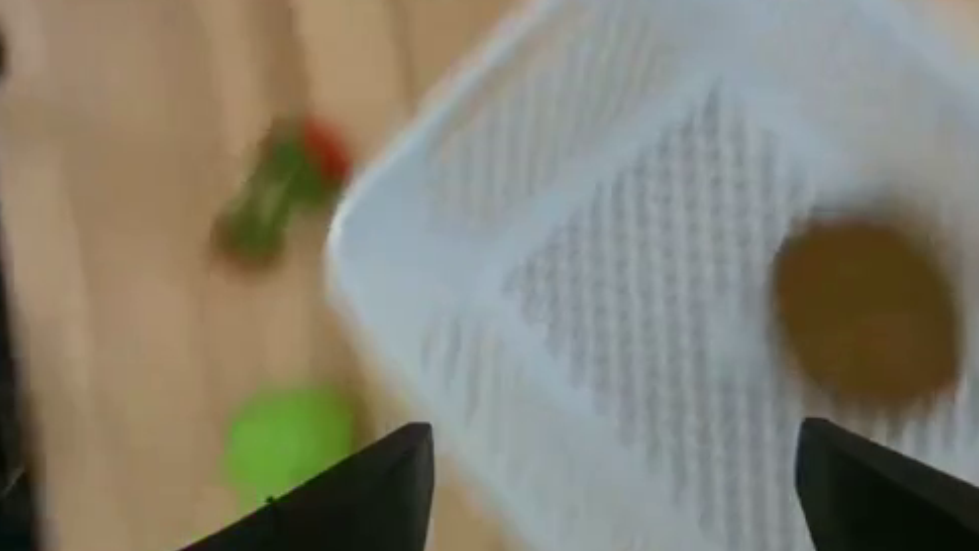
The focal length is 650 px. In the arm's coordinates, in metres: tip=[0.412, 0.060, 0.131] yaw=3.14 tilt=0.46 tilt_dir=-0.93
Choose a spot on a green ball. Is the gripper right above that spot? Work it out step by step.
Green ball: at (293, 424)
Spot straight below the gripper: (683, 391)
Offset right in the picture ≈ -0.138 m
Offset up in the picture ≈ -0.013 m
Picture right, in the arm's axes = (cos(yaw), sin(yaw)) = (cos(3.14), sin(3.14)) = (-1.000, 0.002)
Picture up, in the arm's axes = (-sin(yaw), cos(yaw)) = (-0.002, -1.000)
Move = offset right × picture right + offset up × picture up = -0.138 × (-1.000, 0.002) + (-0.013) × (-0.002, -1.000) = (0.138, 0.013) m
Target = tip + move = (0.412, 0.060) + (0.138, 0.013) = (0.550, 0.073) m
Length of the move = √(0.138² + 0.013²) = 0.139 m
Lined up (within 0.02 m)? 0.139 ≥ 0.02, so no
